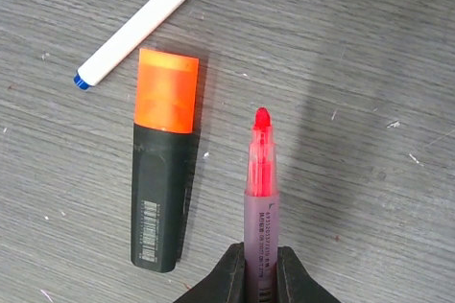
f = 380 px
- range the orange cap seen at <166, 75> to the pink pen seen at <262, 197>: 78 millimeters
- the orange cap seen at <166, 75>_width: 25 millimeters
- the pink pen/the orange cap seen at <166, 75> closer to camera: the pink pen
